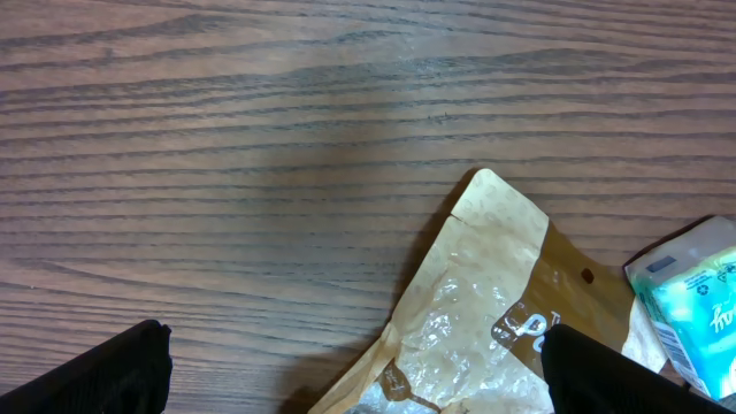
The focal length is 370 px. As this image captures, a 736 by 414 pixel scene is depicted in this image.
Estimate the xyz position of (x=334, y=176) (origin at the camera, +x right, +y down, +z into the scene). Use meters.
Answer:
(-0.014, -0.014, 0.176)

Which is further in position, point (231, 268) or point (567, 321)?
point (231, 268)

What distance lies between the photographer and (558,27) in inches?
6.36

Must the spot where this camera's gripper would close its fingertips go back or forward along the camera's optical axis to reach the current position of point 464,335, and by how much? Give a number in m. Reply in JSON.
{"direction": "forward", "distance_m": 0.071}

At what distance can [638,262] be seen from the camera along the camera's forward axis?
0.603 feet

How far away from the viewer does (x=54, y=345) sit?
196 millimetres

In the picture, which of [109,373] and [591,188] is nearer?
[109,373]

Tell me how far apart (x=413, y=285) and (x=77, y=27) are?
18.5 cm

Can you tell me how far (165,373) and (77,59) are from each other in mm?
147

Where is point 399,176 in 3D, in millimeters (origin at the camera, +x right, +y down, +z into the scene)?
(17, -14, 176)

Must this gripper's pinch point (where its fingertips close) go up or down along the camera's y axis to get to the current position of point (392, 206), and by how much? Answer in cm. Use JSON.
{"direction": "up", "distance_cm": 3.4}

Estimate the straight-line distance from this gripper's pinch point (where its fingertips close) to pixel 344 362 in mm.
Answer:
117

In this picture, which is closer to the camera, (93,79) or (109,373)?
(109,373)

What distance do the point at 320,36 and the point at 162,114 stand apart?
0.260ft

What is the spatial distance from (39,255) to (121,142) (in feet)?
0.244

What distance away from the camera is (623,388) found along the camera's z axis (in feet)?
0.219

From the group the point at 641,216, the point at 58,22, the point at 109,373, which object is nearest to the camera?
the point at 109,373

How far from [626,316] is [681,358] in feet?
0.105

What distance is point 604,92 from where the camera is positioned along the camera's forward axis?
0.168m

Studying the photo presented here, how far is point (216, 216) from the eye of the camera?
7.08 inches

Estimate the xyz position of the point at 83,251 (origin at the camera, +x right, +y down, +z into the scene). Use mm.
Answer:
(-139, 23, 183)

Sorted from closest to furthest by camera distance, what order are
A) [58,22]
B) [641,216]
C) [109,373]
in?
1. [109,373]
2. [58,22]
3. [641,216]

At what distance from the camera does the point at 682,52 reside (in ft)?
0.540

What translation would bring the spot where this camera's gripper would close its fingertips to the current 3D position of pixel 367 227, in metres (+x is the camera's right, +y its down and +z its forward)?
(0.002, -0.024, 0.087)

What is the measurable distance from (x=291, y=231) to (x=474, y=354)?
0.335 ft

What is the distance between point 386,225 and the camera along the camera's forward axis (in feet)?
0.598

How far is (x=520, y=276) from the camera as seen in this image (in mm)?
160
